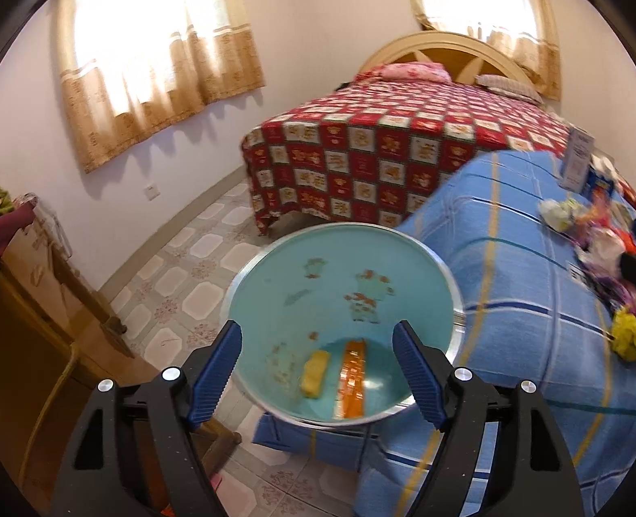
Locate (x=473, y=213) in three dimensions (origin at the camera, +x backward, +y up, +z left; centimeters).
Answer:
(-25.8, 5.5, -18.9)

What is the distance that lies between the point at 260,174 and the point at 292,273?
0.822 m

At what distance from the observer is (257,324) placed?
0.279 meters

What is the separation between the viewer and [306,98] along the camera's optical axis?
7.711 ft

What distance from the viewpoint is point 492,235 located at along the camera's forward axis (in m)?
0.222

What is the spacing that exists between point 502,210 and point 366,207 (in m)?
0.654

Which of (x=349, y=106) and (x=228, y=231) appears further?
(x=228, y=231)

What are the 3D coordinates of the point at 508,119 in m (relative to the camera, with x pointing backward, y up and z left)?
(-0.625, 0.526, -0.721)

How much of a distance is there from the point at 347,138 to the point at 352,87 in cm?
107.4

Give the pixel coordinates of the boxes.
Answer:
(576, 160)

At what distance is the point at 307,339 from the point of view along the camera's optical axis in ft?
1.272

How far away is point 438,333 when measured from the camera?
0.703 ft

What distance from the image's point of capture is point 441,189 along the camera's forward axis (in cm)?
40.8

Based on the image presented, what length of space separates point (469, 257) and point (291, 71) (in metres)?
2.628

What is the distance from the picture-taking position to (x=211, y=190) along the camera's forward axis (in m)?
1.702

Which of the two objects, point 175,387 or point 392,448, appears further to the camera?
point 392,448

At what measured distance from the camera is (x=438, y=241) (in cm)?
32.1

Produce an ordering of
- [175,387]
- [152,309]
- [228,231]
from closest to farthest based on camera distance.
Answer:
1. [175,387]
2. [152,309]
3. [228,231]

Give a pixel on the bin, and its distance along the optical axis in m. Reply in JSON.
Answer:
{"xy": [344, 318], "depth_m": 0.392}
